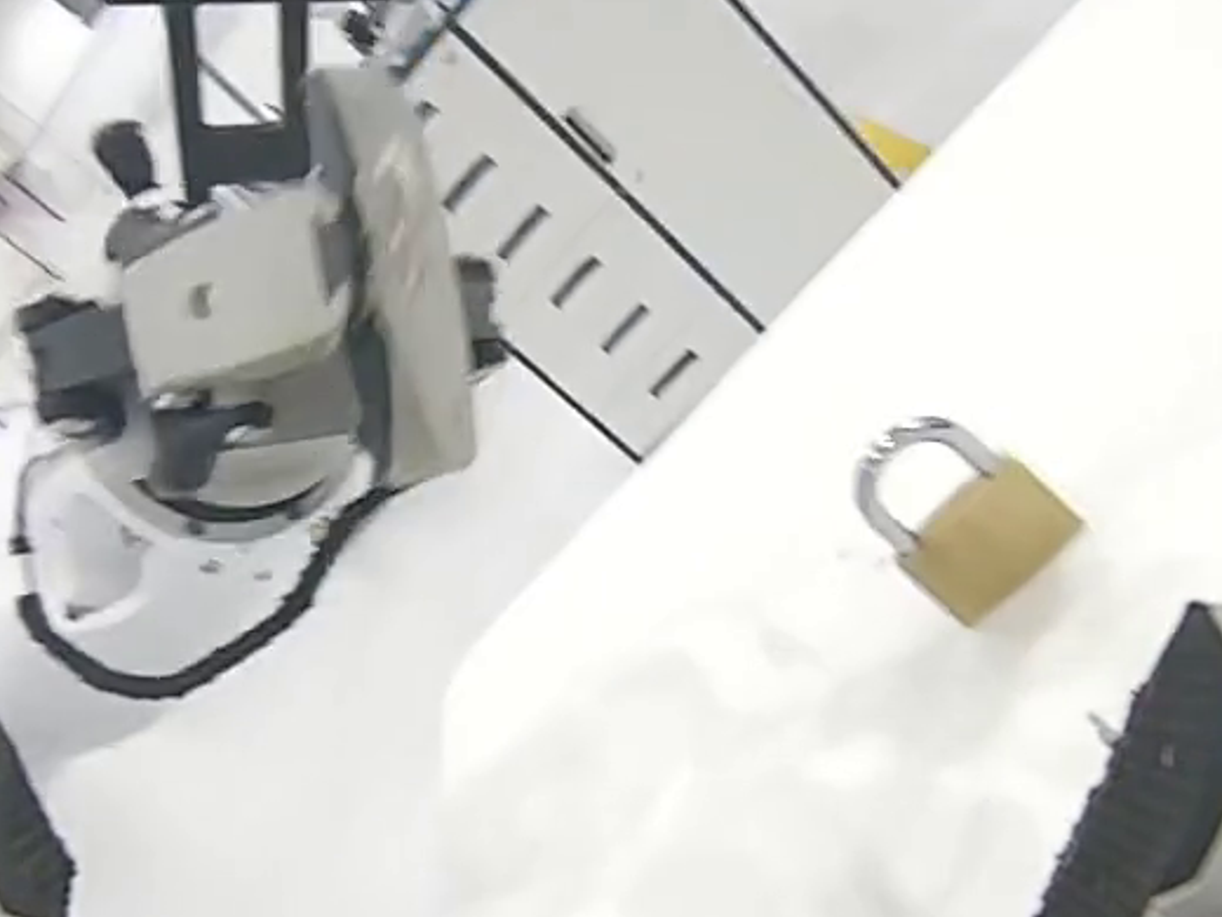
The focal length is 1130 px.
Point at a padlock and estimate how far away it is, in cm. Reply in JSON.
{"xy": [1004, 527], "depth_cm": 31.6}
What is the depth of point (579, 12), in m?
2.135
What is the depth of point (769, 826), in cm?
35.6
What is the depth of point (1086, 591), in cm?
30.5
